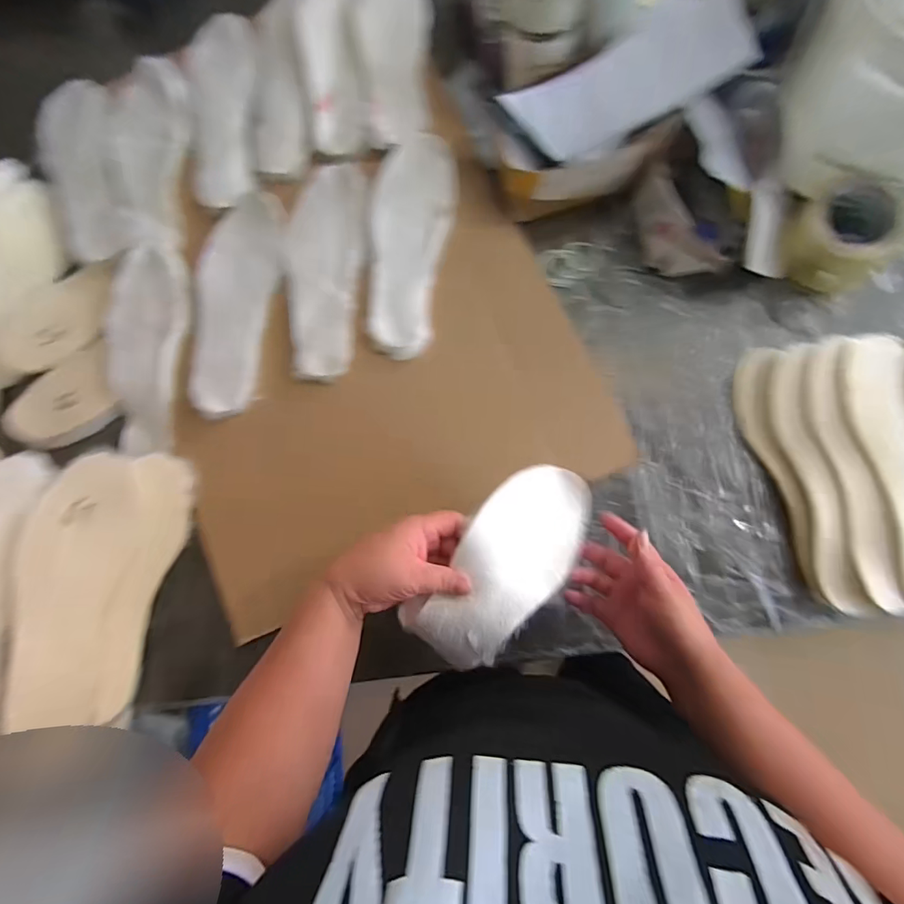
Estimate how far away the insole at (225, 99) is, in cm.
62.3
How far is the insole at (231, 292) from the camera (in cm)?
57.8
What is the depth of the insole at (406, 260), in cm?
58.4
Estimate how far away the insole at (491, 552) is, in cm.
41.3
